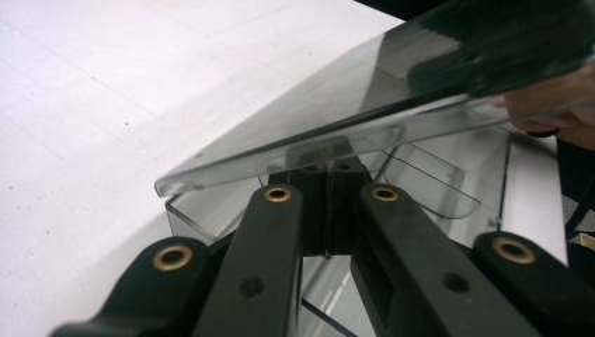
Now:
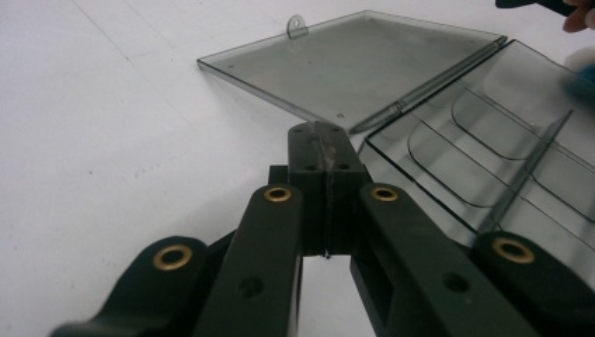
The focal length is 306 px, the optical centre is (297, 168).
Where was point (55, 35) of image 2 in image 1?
out of view
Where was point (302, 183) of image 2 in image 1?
on the gripper
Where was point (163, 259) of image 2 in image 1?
on the gripper
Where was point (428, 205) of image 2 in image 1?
hidden
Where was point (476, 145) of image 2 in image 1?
hidden
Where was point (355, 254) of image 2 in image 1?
on the gripper
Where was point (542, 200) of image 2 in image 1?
hidden
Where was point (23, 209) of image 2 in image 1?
out of view
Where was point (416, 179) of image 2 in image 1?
hidden
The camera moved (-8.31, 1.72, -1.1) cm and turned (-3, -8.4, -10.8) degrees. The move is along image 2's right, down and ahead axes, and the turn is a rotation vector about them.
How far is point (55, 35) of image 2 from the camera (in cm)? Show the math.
Match in image 1: out of view, so can't triangulate
Depth by eye ≈ 18.7 cm
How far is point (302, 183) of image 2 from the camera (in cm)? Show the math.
Match in image 1: it moves with the camera, so can't triangulate
Depth by eye ≈ 8.7 cm
